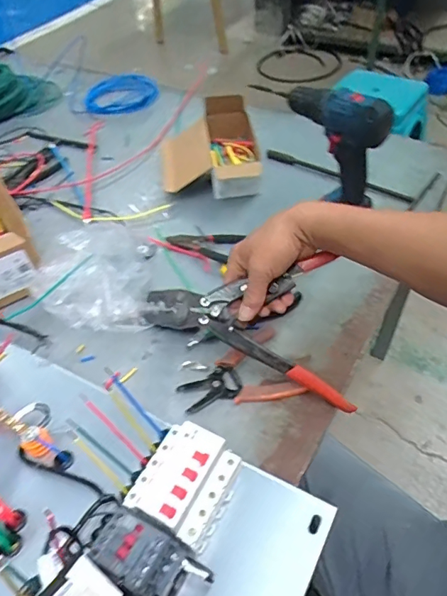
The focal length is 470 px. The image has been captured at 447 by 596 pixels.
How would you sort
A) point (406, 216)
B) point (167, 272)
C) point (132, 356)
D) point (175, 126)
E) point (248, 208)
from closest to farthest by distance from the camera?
1. point (406, 216)
2. point (132, 356)
3. point (167, 272)
4. point (248, 208)
5. point (175, 126)

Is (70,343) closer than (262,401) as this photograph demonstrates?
No

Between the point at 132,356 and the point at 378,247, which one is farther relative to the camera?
the point at 132,356

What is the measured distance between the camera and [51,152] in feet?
3.141

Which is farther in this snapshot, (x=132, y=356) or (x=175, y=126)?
(x=175, y=126)

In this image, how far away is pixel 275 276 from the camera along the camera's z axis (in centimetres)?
52.5

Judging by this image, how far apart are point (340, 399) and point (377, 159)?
1.605 feet

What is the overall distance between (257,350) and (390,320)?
899 mm

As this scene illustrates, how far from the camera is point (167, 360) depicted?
0.609 metres

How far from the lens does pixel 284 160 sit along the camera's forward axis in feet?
2.969

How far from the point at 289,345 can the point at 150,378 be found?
18.5 centimetres

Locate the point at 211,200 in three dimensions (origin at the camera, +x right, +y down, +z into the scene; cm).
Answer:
(-2.1, -17.2, 83.1)

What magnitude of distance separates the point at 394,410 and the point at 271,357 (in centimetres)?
79.8

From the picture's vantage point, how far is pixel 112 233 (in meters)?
0.697

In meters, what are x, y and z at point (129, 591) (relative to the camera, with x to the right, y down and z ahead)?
(-0.070, 0.220, 0.354)

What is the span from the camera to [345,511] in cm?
53.2

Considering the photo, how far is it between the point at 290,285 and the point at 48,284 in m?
0.338

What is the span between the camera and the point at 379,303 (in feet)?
2.142

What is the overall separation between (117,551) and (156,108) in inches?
36.21

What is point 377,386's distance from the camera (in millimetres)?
1258

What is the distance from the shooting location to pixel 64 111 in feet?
3.585

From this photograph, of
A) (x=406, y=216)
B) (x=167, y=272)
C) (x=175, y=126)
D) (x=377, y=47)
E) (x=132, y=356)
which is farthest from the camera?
(x=377, y=47)

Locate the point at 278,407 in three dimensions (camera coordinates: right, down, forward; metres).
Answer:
(0.065, 0.129, 0.555)
